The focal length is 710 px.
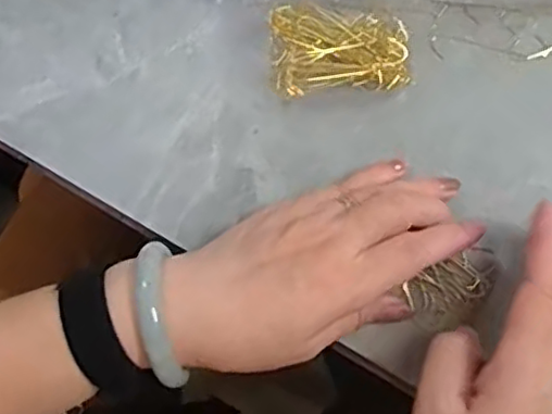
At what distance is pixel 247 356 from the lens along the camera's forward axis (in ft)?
1.06

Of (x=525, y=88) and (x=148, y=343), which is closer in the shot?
(x=148, y=343)

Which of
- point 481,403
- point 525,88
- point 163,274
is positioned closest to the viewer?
point 481,403

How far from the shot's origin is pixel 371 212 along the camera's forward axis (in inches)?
12.92

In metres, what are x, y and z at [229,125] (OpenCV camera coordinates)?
(-0.025, -0.044, 0.384)

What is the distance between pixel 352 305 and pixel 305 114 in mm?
114

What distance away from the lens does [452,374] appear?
30.0 centimetres

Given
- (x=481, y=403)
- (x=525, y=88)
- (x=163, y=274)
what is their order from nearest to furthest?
(x=481, y=403) < (x=163, y=274) < (x=525, y=88)

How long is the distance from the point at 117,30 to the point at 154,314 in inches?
6.77

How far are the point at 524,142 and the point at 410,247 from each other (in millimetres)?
100

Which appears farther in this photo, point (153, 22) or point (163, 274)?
point (153, 22)

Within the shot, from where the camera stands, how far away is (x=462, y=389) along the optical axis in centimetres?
29.5

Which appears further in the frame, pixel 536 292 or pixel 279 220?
pixel 279 220

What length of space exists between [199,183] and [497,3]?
19.4cm

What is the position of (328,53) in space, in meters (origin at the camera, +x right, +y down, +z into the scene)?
(0.028, -0.082, 0.375)

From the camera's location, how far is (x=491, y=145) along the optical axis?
37.6cm

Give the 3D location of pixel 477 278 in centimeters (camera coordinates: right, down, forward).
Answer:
(10.4, 3.7, 36.3)

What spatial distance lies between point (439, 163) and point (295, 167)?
0.08 metres

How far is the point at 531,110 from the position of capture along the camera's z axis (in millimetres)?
379

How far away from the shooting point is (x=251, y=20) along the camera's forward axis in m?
0.39

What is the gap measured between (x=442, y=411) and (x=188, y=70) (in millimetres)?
223

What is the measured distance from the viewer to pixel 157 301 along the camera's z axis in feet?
1.04

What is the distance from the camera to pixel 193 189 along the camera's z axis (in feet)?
1.24
